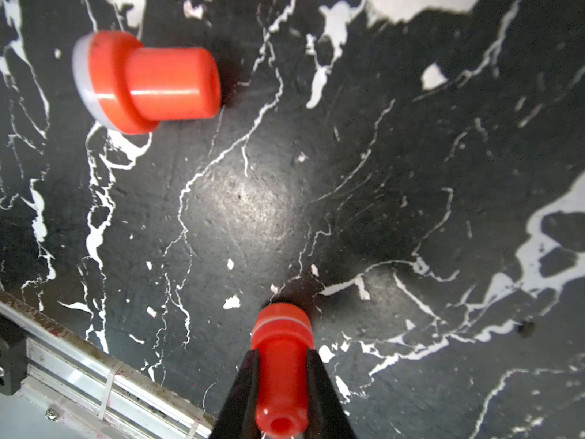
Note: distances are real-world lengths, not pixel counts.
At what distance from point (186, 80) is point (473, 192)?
0.093m

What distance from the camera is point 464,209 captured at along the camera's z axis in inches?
3.23

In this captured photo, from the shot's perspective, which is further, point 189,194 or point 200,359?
point 200,359

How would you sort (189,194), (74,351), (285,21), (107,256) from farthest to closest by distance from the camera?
(74,351), (107,256), (189,194), (285,21)

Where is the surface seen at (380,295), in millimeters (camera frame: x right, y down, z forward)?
(35, 29, 99)

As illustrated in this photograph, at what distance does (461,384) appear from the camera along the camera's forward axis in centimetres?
10.6

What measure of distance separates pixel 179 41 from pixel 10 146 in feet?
0.324

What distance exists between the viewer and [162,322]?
0.130 m

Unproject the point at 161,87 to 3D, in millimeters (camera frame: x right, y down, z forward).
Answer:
(-37, -34, 68)

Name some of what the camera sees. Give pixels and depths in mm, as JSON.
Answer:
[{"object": "tabletop", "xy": [440, 171], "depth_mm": 80}, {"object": "cap", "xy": [281, 310], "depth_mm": 101}, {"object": "red stamp", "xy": [279, 384], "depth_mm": 75}]

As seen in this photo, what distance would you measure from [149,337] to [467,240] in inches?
6.31

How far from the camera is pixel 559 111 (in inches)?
2.73

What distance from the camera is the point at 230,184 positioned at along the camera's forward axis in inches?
3.72

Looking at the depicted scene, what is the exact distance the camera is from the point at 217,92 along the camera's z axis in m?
0.077

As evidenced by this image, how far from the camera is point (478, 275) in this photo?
0.089 meters

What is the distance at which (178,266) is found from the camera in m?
0.114

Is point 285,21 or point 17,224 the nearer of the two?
point 285,21

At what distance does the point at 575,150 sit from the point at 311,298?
94mm
